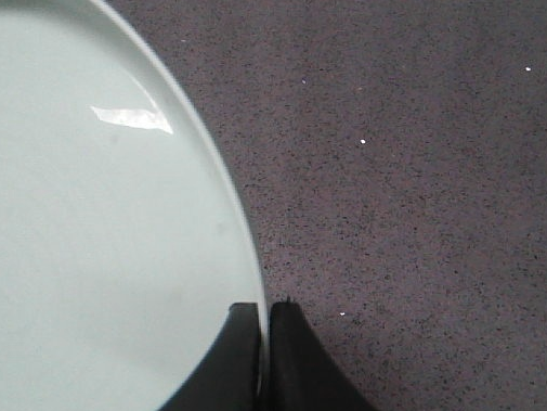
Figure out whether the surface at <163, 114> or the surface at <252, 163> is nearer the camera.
Of the surface at <252, 163> and the surface at <163, 114>, the camera is closer to the surface at <163, 114>.
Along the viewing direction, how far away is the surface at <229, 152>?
The distance between the lens and the surface at <229, 152> is 50.5 centimetres.
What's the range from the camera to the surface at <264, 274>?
The scene depth at the surface at <264, 274> is 42.9 centimetres.
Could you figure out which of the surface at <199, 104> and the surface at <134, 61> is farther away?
Looking at the surface at <199, 104> and the surface at <134, 61>, the one further back is the surface at <199, 104>.
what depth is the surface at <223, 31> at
The surface at <223, 31> is at a depth of 61.2 centimetres.
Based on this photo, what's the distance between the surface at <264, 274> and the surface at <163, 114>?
The direct distance between the surface at <264, 274> and the surface at <163, 114> works out to 30.1 centimetres.
